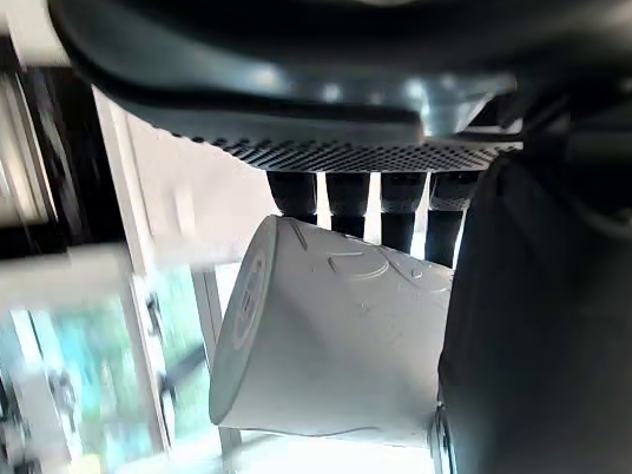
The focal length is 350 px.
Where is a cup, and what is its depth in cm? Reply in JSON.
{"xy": [322, 336], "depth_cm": 8.5}
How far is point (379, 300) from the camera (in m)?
0.095
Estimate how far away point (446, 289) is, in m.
0.102
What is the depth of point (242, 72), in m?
0.045
